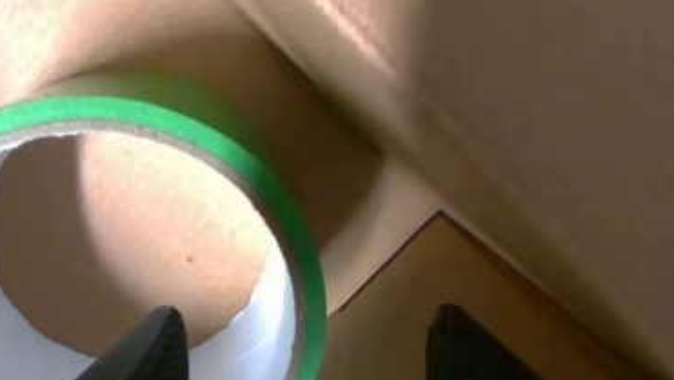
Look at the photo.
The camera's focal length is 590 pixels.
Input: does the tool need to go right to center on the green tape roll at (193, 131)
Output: No
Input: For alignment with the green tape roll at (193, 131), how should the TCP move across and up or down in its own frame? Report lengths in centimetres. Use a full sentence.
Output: Move the gripper 1.9 centimetres to the left and 2.9 centimetres up.
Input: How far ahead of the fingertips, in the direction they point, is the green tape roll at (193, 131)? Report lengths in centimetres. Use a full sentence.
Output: Along the tool axis, the green tape roll at (193, 131) sits beyond the tool tip by 2.1 centimetres.
